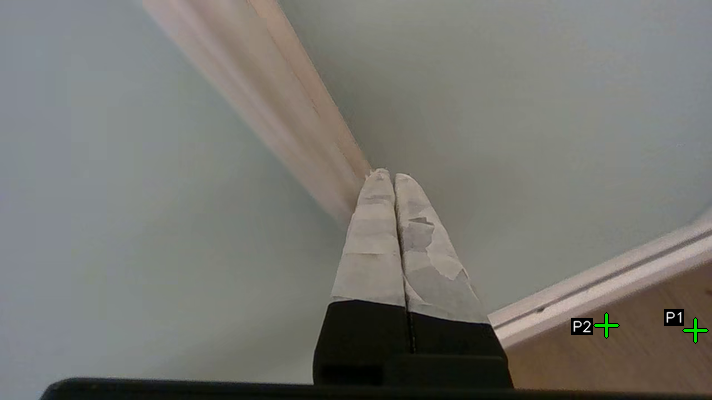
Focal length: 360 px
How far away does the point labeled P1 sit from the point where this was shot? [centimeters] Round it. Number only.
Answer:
63
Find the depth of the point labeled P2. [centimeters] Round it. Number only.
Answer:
66
